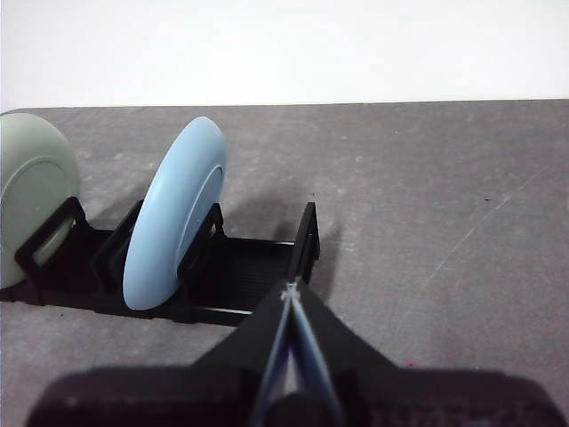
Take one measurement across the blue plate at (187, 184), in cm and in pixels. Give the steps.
Physical span ≈ 18.4 cm
Edges: (130, 308), (215, 125)
Span in the image = sqrt((215 - 130)^2 + (308 - 125)^2) = 202 px
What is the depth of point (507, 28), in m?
0.65
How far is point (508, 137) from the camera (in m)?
0.62
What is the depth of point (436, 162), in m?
0.59
